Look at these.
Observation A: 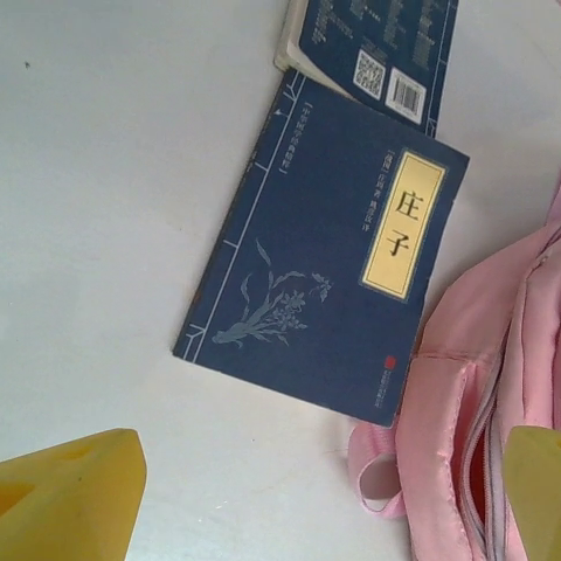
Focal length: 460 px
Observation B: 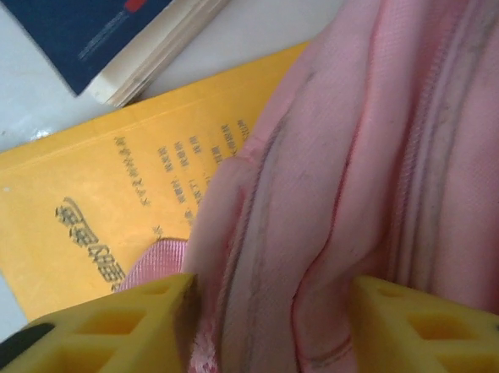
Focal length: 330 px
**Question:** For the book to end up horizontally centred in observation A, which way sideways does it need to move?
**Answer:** Left.

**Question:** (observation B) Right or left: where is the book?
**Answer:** Left.

